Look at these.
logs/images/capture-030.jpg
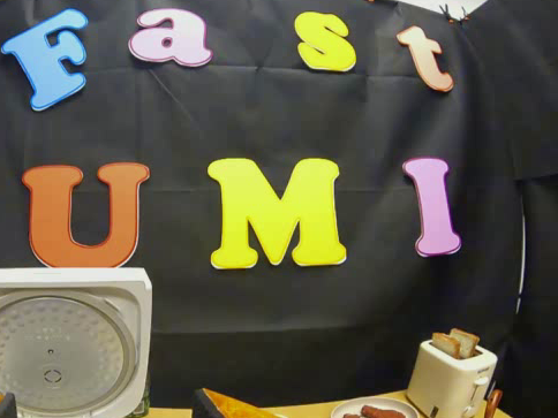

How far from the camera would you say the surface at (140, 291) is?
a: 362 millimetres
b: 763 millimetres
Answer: a
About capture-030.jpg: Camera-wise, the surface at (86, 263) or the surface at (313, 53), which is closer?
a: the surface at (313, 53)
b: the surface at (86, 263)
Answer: b
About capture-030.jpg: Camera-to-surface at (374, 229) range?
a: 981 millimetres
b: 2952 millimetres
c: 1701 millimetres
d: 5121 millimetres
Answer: a
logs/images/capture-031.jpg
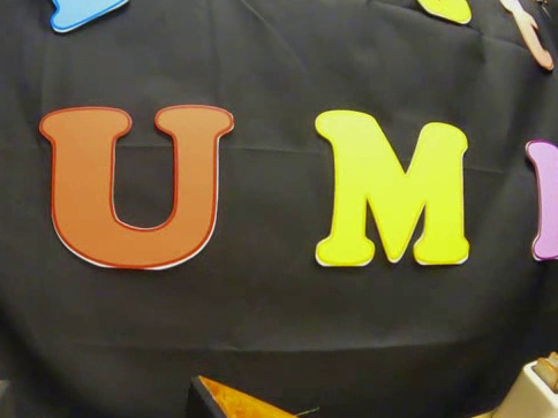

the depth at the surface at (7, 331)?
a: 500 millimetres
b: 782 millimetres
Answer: a
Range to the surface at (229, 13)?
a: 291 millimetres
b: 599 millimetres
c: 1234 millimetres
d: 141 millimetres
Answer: b
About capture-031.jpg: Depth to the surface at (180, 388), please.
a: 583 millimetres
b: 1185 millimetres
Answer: a
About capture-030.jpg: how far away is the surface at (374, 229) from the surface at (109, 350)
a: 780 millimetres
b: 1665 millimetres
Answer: a
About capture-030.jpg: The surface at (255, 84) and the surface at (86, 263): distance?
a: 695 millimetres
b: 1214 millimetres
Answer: a
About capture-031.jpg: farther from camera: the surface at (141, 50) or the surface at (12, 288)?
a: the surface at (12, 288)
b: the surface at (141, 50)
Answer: b
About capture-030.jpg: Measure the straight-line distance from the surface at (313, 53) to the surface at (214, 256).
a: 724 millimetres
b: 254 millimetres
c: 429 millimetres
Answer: a
